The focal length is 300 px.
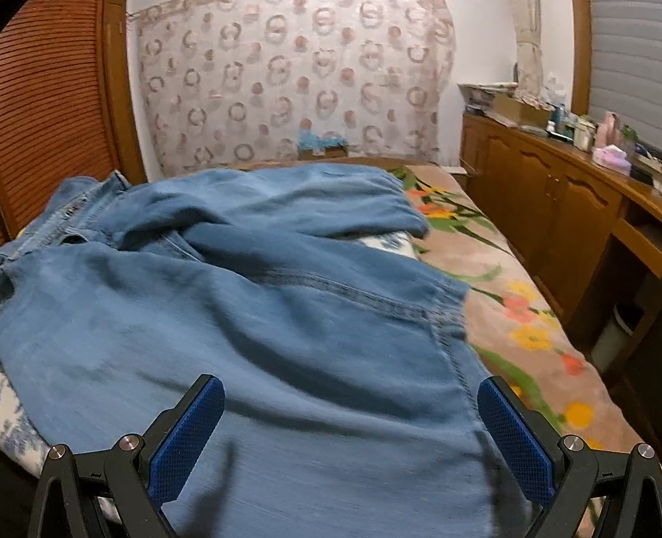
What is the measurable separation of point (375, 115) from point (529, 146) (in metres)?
1.037

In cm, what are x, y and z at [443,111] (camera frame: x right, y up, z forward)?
(72.5, 107.1, 175.9)

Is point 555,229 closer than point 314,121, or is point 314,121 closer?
point 555,229

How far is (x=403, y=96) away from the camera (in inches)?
67.61

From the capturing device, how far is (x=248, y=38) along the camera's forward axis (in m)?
1.518

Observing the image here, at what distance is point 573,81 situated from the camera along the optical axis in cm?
98.3

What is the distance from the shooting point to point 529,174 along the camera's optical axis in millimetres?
1108

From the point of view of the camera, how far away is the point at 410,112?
1769 mm

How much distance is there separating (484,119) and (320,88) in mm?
1024

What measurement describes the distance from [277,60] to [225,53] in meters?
0.363

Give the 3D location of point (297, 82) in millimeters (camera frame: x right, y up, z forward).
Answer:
(-234, 1208, 1710)

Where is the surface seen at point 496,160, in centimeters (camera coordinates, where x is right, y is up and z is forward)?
(86.7, 59.8, 139.0)

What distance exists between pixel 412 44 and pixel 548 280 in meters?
1.597

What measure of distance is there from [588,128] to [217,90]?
7.008ft

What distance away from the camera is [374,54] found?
1576mm

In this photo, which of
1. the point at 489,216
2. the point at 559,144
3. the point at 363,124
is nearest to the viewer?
the point at 559,144

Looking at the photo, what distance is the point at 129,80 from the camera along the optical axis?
1579 millimetres

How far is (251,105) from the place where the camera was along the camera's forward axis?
1.789 m

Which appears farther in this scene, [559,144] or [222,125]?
[222,125]

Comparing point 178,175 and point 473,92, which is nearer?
point 473,92

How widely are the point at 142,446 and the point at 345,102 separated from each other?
205.9 centimetres

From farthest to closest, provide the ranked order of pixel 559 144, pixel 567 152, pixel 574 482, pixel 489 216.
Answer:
pixel 489 216
pixel 559 144
pixel 567 152
pixel 574 482

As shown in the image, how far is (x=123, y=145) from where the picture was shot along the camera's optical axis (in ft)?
5.399
